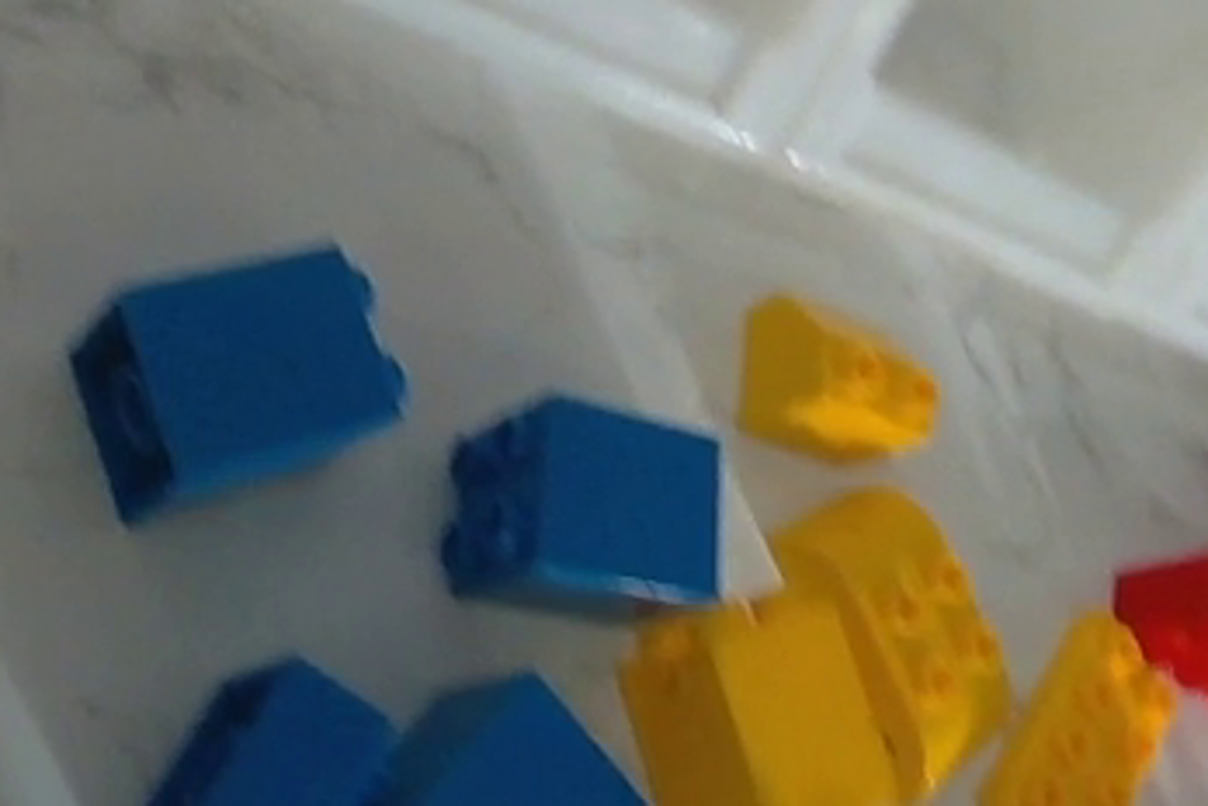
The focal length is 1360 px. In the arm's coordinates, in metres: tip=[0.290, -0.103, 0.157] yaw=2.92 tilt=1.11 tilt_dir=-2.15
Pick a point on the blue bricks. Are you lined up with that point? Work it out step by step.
Blue bricks: pixel (241, 376)
Spot straight below the gripper: (83, 796)
Error right in the image ≈ 0.004 m
Error up in the image ≈ 0.058 m
Image right, in the arm's axes = (cos(yaw), sin(yaw)) = (cos(2.92), sin(2.92)) = (-0.976, 0.220)
Image up, in the arm's axes = (-sin(yaw), cos(yaw)) = (-0.220, -0.976)
Move = error right × image right + error up × image up = 0.004 × (-0.976, 0.220) + 0.058 × (-0.220, -0.976) = (-0.017, -0.056) m
Goal = tip + move = (0.290, -0.103) + (-0.017, -0.056) = (0.273, -0.159) m
Length of the move = √((-0.017)² + (-0.056)²) = 0.059 m
Lined up (within 0.02 m)? 0.059 ≥ 0.02, so no
